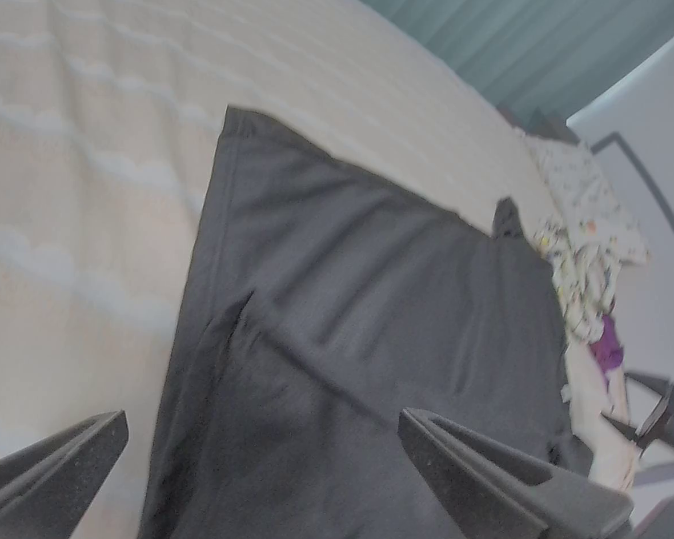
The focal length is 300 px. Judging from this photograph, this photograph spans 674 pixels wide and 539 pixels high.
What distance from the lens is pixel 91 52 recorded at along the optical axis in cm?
14.8

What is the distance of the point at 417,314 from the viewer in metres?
0.23

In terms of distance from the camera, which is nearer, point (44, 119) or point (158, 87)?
point (44, 119)

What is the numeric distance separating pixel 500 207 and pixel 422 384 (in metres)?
0.41

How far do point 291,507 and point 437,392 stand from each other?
0.432ft

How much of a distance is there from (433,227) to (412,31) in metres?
1.44

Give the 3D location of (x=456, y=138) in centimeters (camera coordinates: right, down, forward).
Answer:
(23.8, -24.7, 54.6)

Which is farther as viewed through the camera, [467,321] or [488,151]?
[488,151]

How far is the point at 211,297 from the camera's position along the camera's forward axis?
135 mm

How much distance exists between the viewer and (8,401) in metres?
0.07

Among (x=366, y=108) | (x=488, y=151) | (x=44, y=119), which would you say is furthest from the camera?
(x=488, y=151)

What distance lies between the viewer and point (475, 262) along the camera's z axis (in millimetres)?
328

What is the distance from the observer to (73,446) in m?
0.05

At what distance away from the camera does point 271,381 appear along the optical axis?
135mm

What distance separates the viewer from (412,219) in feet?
0.92

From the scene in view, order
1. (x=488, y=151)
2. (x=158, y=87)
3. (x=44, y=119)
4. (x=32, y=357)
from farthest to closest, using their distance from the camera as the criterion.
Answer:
1. (x=488, y=151)
2. (x=158, y=87)
3. (x=44, y=119)
4. (x=32, y=357)

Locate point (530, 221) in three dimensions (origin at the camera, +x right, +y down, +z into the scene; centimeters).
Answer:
(44.6, -10.5, 64.0)

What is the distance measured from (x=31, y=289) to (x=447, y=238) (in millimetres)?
333

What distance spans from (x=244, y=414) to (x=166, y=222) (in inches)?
4.21

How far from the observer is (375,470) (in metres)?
0.15

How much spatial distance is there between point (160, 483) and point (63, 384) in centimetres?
5.8

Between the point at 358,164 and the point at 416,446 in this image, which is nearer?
the point at 416,446

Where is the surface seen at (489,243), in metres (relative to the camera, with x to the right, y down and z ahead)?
(0.200, -0.033, 0.382)
